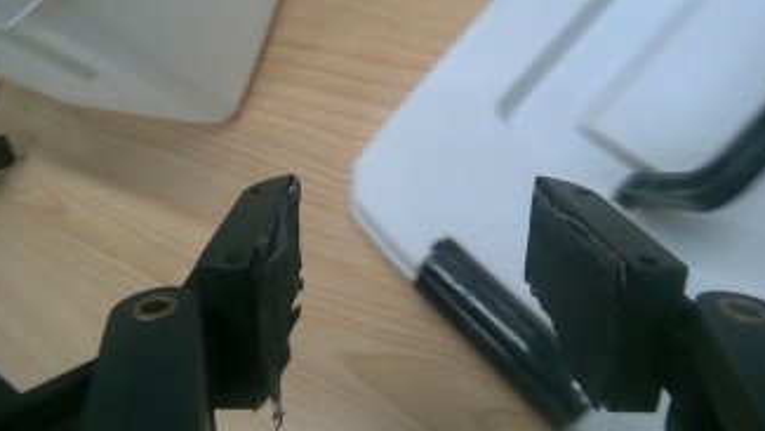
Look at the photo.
Question: Which side of centre would the lid appear on in a copy of this photo wrongly mirrored left-to-right twice, right or left?
Answer: right

Question: Which vertical edge of the frame is not the closest one to the lid, right or left?
Answer: left

Question: Suppose another picture is butted against this photo's right edge. Is the bin seen at (142, 10) nearer that shared border than the opposite edge?
Answer: no

Question: If you cut the picture in two and binned the half without the part of the bin seen at (142, 10), which half, right or left, did you bin?
Answer: right

